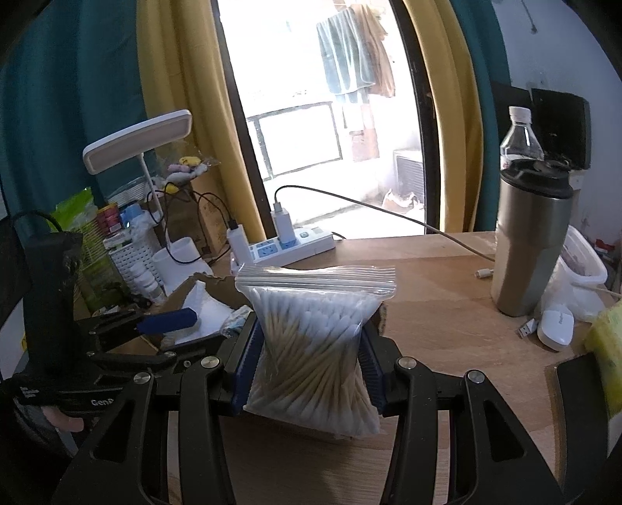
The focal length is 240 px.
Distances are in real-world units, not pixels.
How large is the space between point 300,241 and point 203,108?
0.39m

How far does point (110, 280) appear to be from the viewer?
15.30 inches

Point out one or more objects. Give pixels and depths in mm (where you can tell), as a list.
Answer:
- steel tumbler (533, 241)
- box (202, 287): 237 mm

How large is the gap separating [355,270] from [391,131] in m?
1.66

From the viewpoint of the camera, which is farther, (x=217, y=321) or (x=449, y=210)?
(x=449, y=210)

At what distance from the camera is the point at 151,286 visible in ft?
1.21

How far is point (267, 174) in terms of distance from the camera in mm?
2134

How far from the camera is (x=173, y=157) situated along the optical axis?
46.7 centimetres

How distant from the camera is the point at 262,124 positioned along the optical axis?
1.89 metres

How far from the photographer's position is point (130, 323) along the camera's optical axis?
161 mm

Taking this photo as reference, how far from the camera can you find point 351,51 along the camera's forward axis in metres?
1.10

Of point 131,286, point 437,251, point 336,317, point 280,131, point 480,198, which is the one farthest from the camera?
point 280,131

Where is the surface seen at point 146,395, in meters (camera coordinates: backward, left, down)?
(-0.054, 0.052, 0.046)

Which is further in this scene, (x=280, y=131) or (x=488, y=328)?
(x=280, y=131)

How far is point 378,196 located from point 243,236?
189.2 cm

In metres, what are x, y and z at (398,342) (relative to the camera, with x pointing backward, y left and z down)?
(-0.230, -0.098, 0.094)

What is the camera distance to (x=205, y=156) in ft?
1.62

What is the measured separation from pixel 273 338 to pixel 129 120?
0.73 metres
